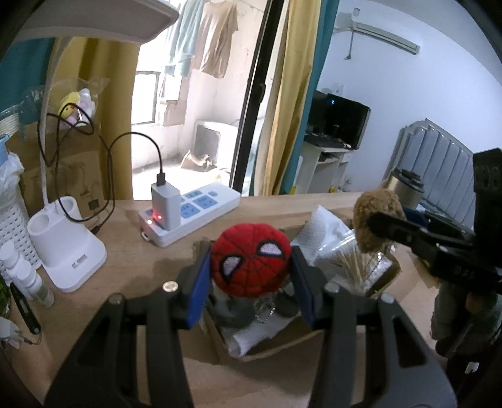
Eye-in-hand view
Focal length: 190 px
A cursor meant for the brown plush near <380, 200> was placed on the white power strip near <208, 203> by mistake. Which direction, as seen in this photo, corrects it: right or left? right
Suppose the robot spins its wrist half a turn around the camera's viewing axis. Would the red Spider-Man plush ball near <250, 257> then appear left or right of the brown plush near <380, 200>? right
